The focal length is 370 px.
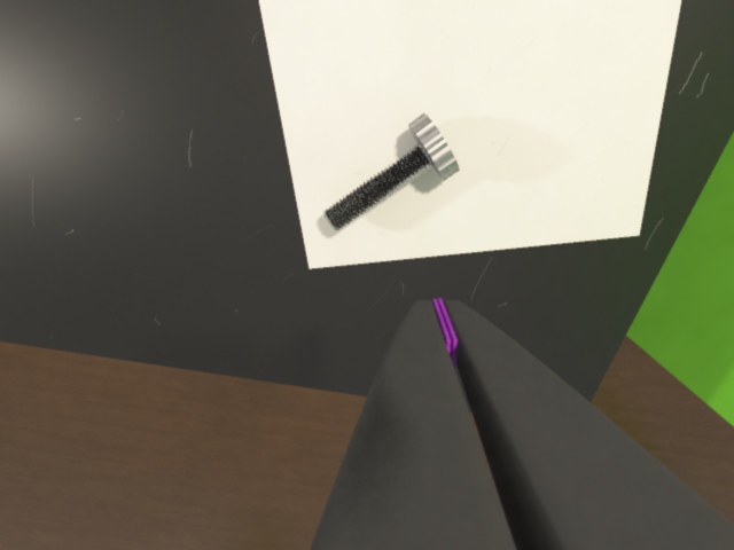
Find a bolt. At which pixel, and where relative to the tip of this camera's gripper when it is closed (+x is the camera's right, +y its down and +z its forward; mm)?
(397,173), offset (1, -85, 155)

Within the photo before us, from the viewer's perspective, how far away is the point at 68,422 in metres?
1.423

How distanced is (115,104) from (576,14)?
342 mm

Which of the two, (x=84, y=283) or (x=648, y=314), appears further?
(x=648, y=314)

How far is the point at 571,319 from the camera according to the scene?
35.1 centimetres

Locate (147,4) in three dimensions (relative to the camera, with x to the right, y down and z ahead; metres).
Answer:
(-0.153, -0.189, 0.258)

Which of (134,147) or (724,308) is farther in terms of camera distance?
(724,308)

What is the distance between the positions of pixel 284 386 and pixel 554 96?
1.273 m

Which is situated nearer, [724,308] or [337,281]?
[337,281]

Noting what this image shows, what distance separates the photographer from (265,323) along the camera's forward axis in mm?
358

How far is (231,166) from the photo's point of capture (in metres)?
0.301

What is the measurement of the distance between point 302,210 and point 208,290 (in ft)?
0.396

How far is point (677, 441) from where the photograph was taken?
1.421 metres

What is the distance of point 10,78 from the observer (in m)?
0.278

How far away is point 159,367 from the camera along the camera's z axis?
1316mm

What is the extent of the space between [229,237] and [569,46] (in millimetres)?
300

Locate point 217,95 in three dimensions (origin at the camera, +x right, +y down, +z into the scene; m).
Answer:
(-0.113, -0.136, 0.280)

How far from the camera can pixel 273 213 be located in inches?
12.41
